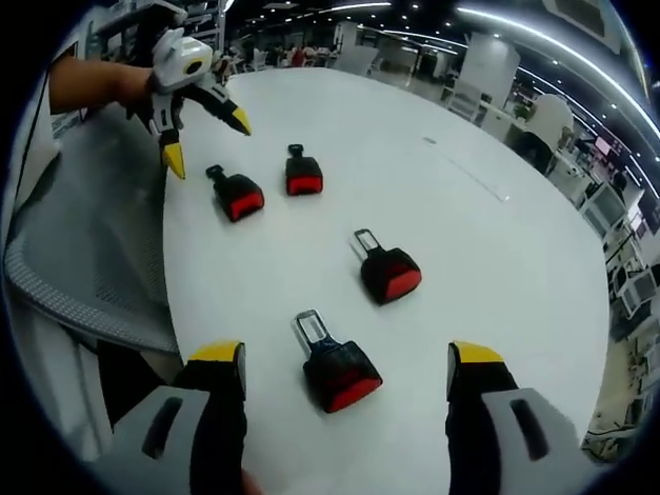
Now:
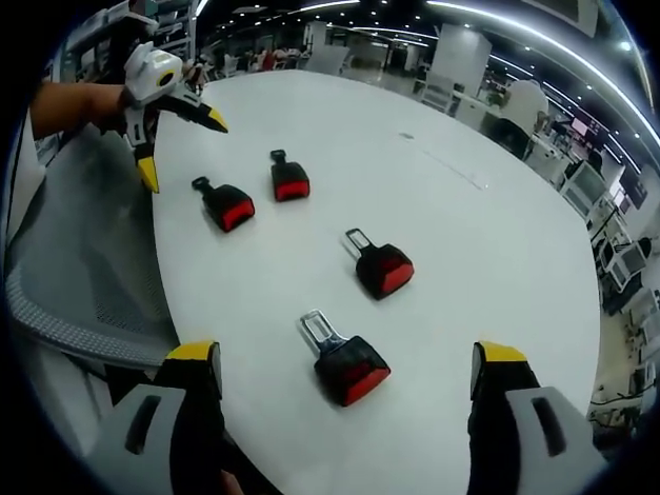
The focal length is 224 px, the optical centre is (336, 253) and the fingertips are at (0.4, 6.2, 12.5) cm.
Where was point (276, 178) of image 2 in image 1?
[290, 171]
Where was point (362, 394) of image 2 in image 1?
[350, 402]
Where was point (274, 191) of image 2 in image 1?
[286, 184]
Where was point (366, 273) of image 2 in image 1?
[371, 276]
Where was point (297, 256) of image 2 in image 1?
[302, 252]
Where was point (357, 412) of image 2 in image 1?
[342, 420]
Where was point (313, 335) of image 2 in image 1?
[306, 335]
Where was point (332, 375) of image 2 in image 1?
[320, 378]
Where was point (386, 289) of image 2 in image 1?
[390, 294]
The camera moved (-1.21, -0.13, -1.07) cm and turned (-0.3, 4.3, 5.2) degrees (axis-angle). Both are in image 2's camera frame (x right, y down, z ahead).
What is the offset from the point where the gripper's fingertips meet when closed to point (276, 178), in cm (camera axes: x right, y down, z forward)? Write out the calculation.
Match in image 1: (290, 171)
Lens distortion: small
Without the rotation = (290, 171) rotated by (0.3, -4.3, -5.2) degrees = (265, 173)
Parallax in x = 265 − 276 = -11 px
Pixels from centre = 265 − 336 = -71 px
Depth = (focal length × move right − pixels from centre × move ahead) / parallax = (224 × (-1.21) − (-71) × (-1.07)) / (-11) = (-271.04 − 75.97) / (-11) = -347.01 / (-11) = 31.5 cm
Right of the camera ≈ -9.0 cm
Down from the camera ≈ -11.2 cm
Offset = (right, down, depth) − fingertips = (-9.0, -11.2, 31.5) − (0.4, 6.2, 12.5) = (-9.4, -17.4, 19.0) cm
Between the fingers? no
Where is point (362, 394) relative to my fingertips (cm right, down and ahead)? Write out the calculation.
Match in image 1: (350, 402)
Lens distortion: significant, but it mostly cancels in the depth
Without the rotation = (350, 402) rotated by (0.3, -4.3, -5.2) degrees = (346, 399)
Parallax in x = 346 − 362 = -16 px
Pixels from centre = 346 − 336 = 10 px
Depth = (focal length × move right − pixels from centre × move ahead) / parallax = (224 × (-1.21) − 10 × (-1.07)) / (-16) = (-271.04 − (-10.7)) / (-16) = -260.34 / (-16) = 16.3 cm
Right of the camera ≈ 2.3 cm
Down from the camera ≈ 12.1 cm
Offset = (right, down, depth) − fingertips = (2.3, 12.1, 16.3) − (0.4, 6.2, 12.5) = (1.9, 5.9, 3.8) cm
Between the fingers? no
